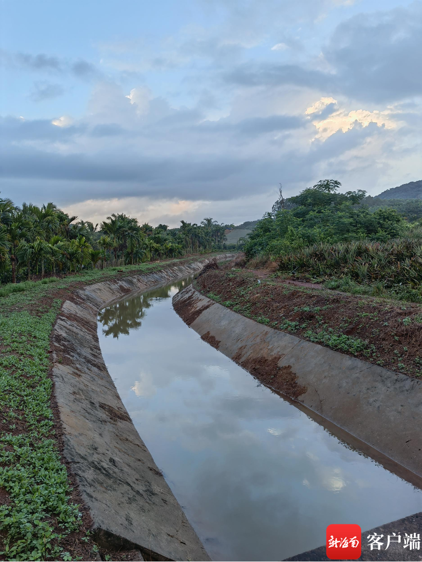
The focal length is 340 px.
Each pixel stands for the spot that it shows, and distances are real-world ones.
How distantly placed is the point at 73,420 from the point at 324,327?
29.2ft

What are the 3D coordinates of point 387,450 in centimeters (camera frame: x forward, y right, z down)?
(770, 398, 382)

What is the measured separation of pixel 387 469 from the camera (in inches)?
289

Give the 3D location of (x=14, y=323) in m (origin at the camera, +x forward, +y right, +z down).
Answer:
(13.10, -7.56, 1.63)

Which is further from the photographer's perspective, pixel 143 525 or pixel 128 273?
pixel 128 273

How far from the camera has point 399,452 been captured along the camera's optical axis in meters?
7.50

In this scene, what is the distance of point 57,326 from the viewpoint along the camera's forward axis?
49.0ft

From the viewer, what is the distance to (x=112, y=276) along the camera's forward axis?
3700cm

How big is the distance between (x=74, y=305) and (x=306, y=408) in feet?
54.8

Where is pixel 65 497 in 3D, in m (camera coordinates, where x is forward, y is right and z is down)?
(4.70, -2.01, 2.99)

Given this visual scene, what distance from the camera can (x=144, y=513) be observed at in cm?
544

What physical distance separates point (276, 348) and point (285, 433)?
15.3ft

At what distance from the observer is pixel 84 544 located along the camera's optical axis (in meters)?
4.15

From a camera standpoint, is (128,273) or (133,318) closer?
(133,318)

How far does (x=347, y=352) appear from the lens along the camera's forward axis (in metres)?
10.5

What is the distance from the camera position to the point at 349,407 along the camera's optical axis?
913 centimetres

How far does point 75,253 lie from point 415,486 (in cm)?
3476

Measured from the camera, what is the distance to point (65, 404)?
7719 millimetres

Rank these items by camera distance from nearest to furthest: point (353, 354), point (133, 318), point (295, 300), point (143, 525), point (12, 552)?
point (12, 552), point (143, 525), point (353, 354), point (295, 300), point (133, 318)

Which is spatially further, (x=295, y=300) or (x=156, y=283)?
(x=156, y=283)

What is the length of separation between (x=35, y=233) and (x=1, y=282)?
5.52 meters

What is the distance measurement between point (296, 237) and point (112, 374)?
20018 millimetres

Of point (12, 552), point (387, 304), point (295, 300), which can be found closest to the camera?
point (12, 552)
